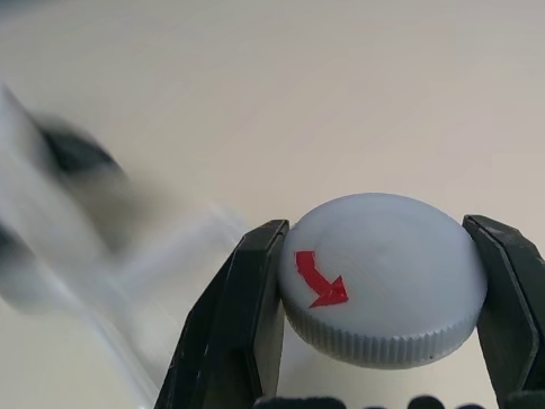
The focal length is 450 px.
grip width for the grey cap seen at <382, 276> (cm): 4.9
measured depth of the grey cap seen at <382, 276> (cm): 10.3
